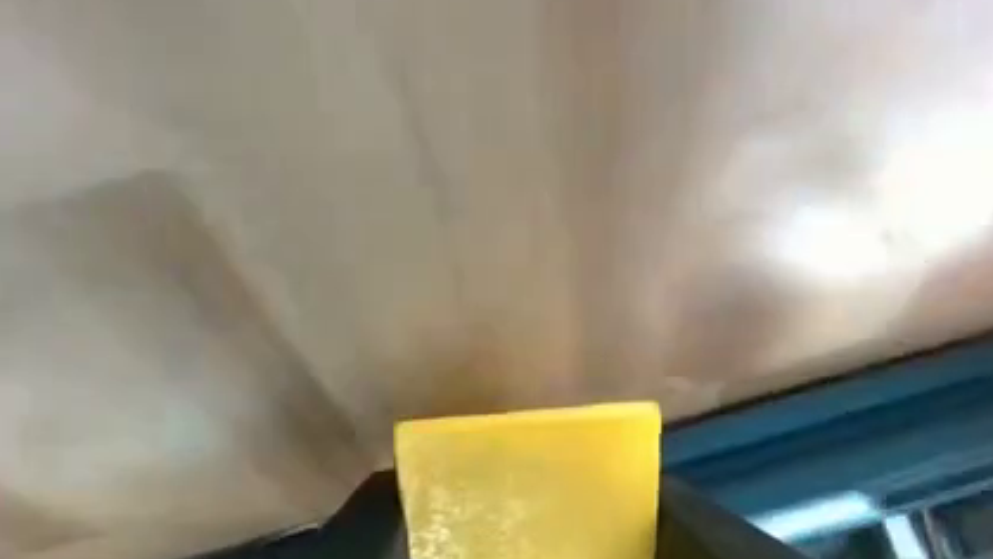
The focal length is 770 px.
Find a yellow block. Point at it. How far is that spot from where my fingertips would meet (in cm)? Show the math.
Where the fingertips would meet: pixel (543, 514), depth ≈ 10.9 cm
Yellow block: pixel (529, 484), depth ≈ 9.0 cm
Ahead = object depth - fingertip depth = 9.0 - 10.9 = -1.9 cm
Right of the fingertips ≈ -0.3 cm
Down from the fingertips ≈ -0.7 cm
Distance = √(ahead² + right² + down²) = √((-1.9)² + (-0.3)² + (-0.7)²) = 2.0 cm
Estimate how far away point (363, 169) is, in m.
0.07
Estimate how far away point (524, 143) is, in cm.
7.7
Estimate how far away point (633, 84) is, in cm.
7.3
